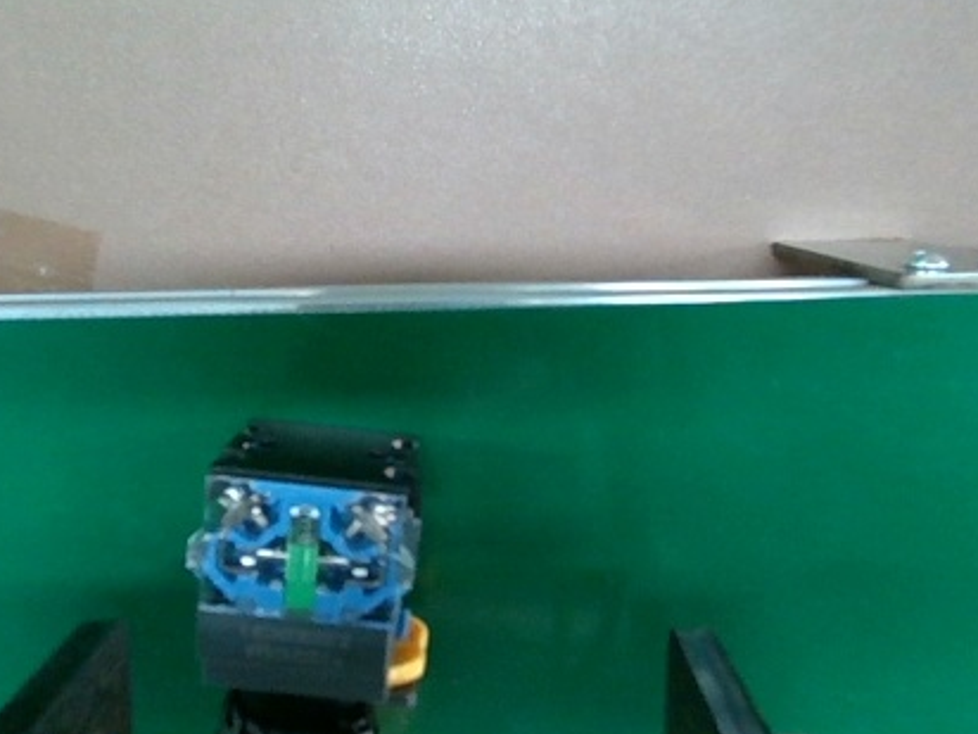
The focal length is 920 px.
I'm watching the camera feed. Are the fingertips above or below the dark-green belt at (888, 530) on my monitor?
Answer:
The fingertips appear below the dark-green belt at (888, 530) in the photo.
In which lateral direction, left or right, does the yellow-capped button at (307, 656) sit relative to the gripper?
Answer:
I'm going with left.
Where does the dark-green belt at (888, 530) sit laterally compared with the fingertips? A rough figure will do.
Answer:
It's 9 centimeters to the right.
